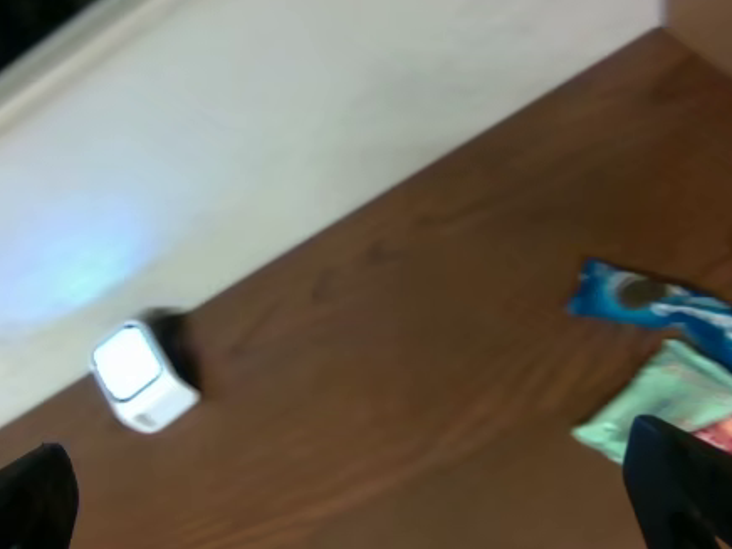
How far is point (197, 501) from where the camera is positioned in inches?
25.02

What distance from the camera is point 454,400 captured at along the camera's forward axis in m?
0.587

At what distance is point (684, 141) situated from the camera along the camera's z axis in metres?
0.637

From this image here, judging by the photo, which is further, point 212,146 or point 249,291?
point 249,291

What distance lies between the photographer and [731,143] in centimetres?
61.6

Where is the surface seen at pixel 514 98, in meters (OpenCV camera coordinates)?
(0.192, -0.230, 0.720)

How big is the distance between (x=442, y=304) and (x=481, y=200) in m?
0.147

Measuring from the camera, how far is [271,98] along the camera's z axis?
0.577 metres

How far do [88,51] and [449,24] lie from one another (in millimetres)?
370

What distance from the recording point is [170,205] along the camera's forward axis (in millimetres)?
626

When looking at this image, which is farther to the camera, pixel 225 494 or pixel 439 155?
pixel 439 155

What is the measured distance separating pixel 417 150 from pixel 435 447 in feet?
1.229

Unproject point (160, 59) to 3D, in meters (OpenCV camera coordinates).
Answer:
(-0.194, -0.202, 0.500)

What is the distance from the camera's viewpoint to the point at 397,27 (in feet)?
1.896

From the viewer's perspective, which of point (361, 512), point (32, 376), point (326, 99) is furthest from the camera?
point (32, 376)

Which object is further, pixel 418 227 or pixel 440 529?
pixel 418 227

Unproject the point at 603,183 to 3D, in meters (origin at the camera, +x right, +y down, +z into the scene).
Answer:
(0.274, -0.105, 0.647)

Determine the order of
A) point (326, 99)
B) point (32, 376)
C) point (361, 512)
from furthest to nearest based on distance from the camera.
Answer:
point (32, 376) > point (326, 99) > point (361, 512)

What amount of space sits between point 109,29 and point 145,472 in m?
0.519

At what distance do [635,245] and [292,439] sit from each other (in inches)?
17.12

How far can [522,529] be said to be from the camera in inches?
19.98

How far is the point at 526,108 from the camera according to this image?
2.418 feet

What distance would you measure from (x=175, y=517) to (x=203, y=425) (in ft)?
0.363
